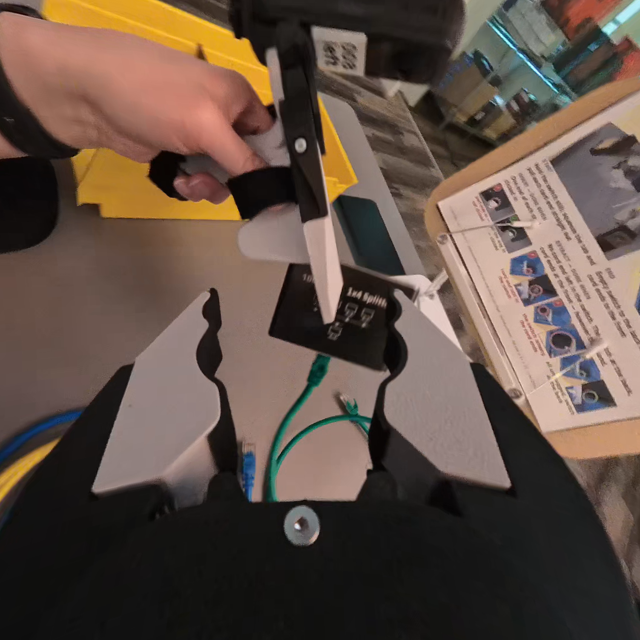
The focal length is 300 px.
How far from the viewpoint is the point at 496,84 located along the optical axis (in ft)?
9.619

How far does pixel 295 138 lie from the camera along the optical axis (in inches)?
5.80

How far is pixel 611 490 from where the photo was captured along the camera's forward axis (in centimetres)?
226.2

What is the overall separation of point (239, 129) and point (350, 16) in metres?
0.081

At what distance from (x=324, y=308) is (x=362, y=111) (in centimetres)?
283.1

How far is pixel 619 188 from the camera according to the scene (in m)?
0.304

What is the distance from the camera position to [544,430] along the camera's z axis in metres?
0.327

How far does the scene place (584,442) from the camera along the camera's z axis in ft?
1.043

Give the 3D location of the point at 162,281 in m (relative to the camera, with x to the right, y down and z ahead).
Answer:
(-0.164, -0.040, 0.306)

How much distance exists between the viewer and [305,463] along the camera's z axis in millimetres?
323

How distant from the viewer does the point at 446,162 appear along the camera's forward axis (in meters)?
3.035

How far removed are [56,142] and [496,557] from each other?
0.833 feet

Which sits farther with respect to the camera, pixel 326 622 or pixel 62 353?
pixel 62 353

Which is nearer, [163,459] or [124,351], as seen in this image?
[163,459]

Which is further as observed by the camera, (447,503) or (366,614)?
(447,503)

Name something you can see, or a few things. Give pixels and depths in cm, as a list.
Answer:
- switch (336, 324): 19.9 cm
- printed instruction sheet (555, 265): 33.1 cm
- yellow bin (155, 19): 31.5 cm
- blue plug (247, 457): 28.0 cm

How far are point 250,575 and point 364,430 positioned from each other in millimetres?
353

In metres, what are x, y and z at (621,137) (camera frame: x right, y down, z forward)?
(0.288, -0.176, 0.302)
